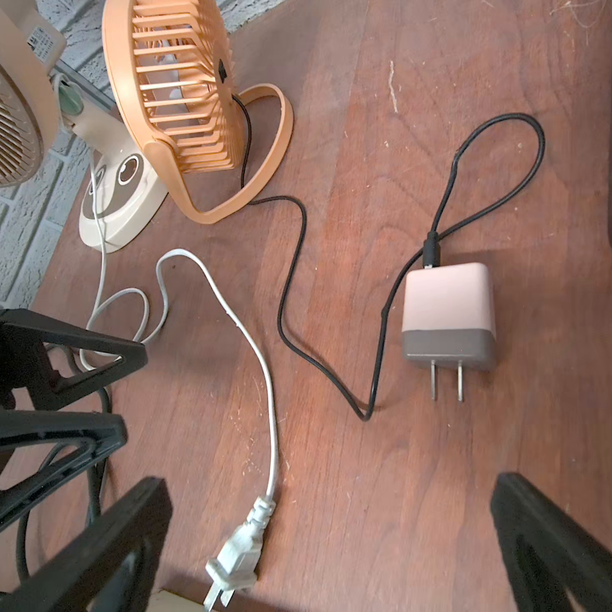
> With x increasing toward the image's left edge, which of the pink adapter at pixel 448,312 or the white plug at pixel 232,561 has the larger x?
the white plug
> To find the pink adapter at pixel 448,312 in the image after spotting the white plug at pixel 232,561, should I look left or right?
right
